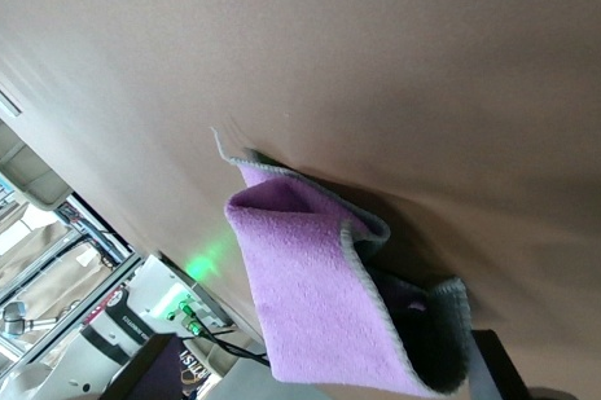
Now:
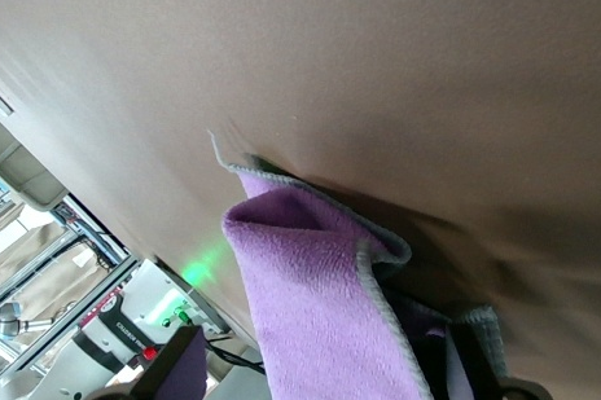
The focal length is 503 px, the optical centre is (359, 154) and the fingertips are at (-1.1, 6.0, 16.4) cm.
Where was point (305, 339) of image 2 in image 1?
[299, 310]
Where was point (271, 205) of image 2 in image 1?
[268, 192]
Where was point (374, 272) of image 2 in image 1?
[356, 248]
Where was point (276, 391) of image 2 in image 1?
[274, 360]
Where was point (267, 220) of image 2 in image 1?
[264, 206]
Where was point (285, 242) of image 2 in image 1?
[280, 223]
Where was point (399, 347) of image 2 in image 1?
[377, 310]
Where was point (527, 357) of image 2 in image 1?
[491, 322]
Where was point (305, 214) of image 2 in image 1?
[297, 200]
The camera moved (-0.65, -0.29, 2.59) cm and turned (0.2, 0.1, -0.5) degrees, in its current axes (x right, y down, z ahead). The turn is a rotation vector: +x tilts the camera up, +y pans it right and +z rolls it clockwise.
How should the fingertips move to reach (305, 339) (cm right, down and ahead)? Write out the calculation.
Same point in image 1: (299, 310)
Lens distortion: small
Corrected for the turn = (299, 310) rotated by (-0.2, -0.1, 0.5) degrees = (297, 311)
Disparity in y = 311 − 339 = -28 px
Pixels from centre = 311 − 154 = 157 px
Depth = (focal length × move down − pixels from centre × move ahead) / disparity = (503 × (-0.29) − 157 × 2.59) / (-28) = (-145.87 − 406.63) / (-28) = -552.5 / (-28) = 19.7 cm
Right of the camera = (x − centre x) × depth / focal length = (305 − 359) × 19.7 / 503 = -2.1 cm
Down from the camera = (y − centre y) × depth / focal length = (339 − 154) × 19.7 / 503 = 7.2 cm
Offset = (right, down, depth) − fingertips = (-2.1, 7.2, 19.7) − (-1.1, 6.0, 16.4) = (-1.0, 1.2, 3.3) cm
Between the fingers? no
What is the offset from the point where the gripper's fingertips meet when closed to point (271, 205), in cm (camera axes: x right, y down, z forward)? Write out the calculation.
Same point in image 1: (268, 192)
Lens distortion: small
Corrected for the turn = (268, 192) rotated by (-0.2, -0.1, 0.5) degrees = (267, 193)
Disparity in y = 193 − 205 = -12 px
Pixels from centre = 193 − 154 = 39 px
Depth = (focal length × move down − pixels from centre × move ahead) / disparity = (503 × (-0.29) − 39 × 2.59) / (-12) = (-145.87 − 101.01) / (-12) = -246.88 / (-12) = 20.6 cm
Right of the camera = (x − centre x) × depth / focal length = (271 − 359) × 20.6 / 503 = -3.6 cm
Down from the camera = (y − centre y) × depth / focal length = (205 − 154) × 20.6 / 503 = 2.1 cm
Offset = (right, down, depth) − fingertips = (-3.6, 2.1, 20.6) − (-1.1, 6.0, 16.4) = (-2.5, -3.9, 4.2) cm
Between the fingers? no
